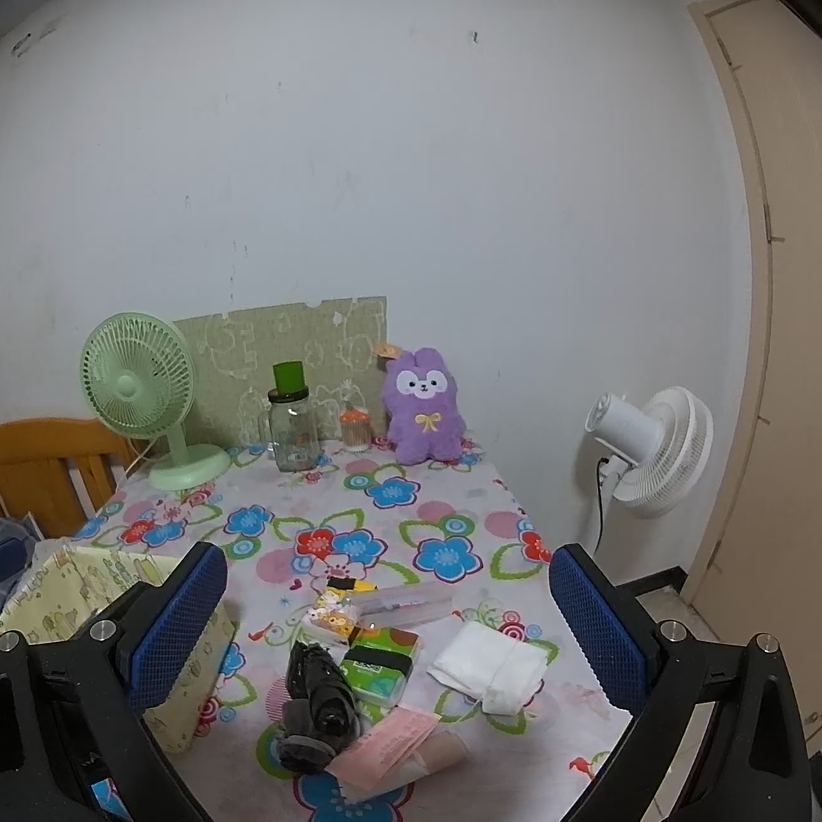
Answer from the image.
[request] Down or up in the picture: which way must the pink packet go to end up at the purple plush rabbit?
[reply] up
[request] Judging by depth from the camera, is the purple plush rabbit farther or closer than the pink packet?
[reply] farther
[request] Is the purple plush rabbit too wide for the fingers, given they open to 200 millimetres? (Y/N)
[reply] N
